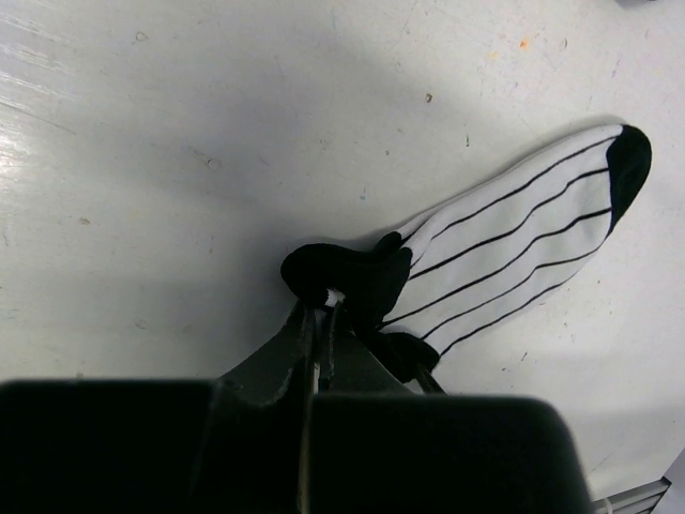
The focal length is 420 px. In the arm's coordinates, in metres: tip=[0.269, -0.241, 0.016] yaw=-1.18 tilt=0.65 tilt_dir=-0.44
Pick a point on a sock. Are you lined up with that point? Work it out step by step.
Sock: pixel (482, 257)
Spot straight below the gripper: (314, 298)
Offset right in the picture ≈ 0.079 m
Offset up in the picture ≈ 0.001 m
Picture right, in the arm's axes = (cos(yaw), sin(yaw)) = (cos(-1.18), sin(-1.18)) = (0.381, -0.925)
Picture up, in the arm's axes = (-sin(yaw), cos(yaw)) = (0.925, 0.381)
Move = offset right × picture right + offset up × picture up = 0.079 × (0.381, -0.925) + 0.001 × (0.925, 0.381) = (0.031, -0.073) m
Goal = tip + move = (0.269, -0.241) + (0.031, -0.073) = (0.300, -0.314) m
Length of the move = √(0.031² + (-0.073)²) = 0.079 m
Lined up (within 0.02 m)? 0.079 ≥ 0.02, so no
